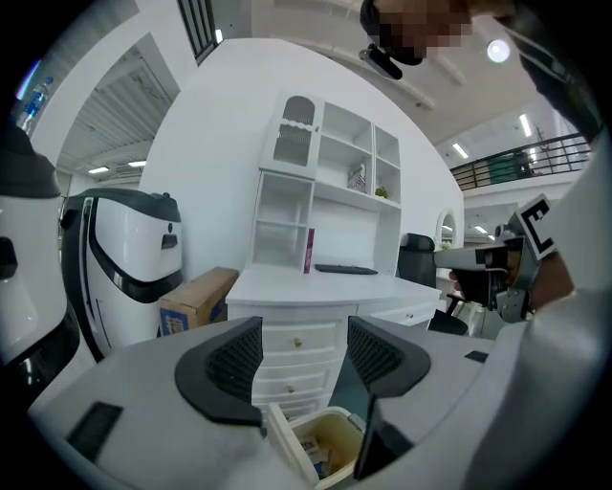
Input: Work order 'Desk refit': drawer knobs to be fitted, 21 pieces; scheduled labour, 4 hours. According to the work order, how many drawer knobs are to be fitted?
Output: 21 pieces
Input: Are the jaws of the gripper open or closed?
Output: The jaws of the gripper are open, with a gap between them.
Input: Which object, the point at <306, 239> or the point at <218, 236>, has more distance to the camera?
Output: point at <218, 236>
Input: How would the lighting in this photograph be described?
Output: Bright indoor lighting
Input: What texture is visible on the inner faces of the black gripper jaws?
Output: The inner faces of the jaws have a ridged, grid-like texture.
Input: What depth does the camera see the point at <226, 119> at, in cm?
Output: 89.5
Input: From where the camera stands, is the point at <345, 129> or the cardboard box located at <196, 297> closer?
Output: cardboard box located at <196, 297>
